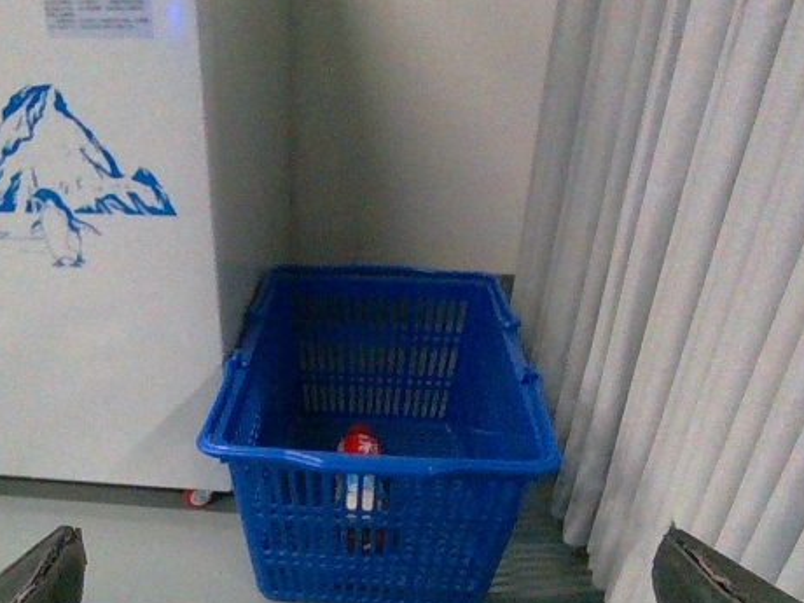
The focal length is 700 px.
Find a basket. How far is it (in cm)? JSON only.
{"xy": [273, 462], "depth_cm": 67.0}
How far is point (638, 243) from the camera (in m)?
0.649
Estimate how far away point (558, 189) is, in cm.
92.4
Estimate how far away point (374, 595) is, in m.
0.800
